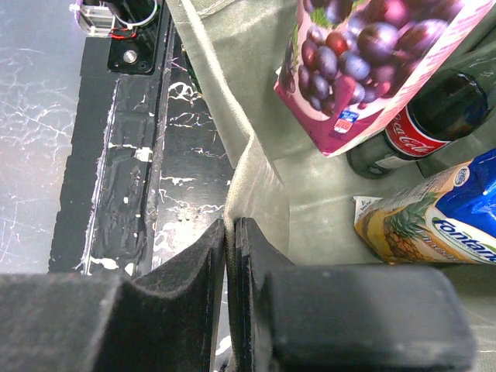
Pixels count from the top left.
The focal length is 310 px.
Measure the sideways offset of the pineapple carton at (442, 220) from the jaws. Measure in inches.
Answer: Right: 6.0 in.
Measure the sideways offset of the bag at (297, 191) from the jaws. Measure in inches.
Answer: Right: 3.0 in.
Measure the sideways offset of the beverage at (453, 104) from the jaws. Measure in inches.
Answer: Right: 6.5 in.
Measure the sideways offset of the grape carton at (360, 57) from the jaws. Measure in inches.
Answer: Right: 2.6 in.
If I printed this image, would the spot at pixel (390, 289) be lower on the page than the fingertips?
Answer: Yes.
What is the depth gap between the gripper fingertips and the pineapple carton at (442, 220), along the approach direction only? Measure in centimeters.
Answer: About 4.0 cm.
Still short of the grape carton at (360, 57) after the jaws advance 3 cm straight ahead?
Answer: Yes.
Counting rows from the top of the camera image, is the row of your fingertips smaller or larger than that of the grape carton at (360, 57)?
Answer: Larger.
